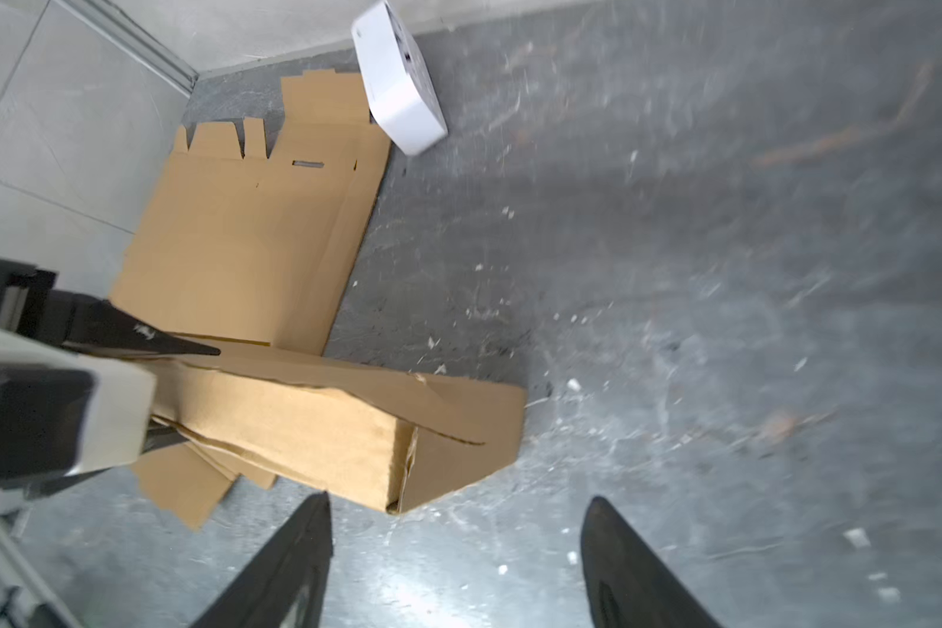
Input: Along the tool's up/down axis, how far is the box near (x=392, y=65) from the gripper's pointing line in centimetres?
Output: Up by 9.3 cm.
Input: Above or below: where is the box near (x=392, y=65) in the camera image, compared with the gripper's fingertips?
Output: Above.
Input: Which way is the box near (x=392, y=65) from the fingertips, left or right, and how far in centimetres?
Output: Left by 5.2 cm.
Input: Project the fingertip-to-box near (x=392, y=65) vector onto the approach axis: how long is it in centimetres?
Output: Approx. 34.3 cm.
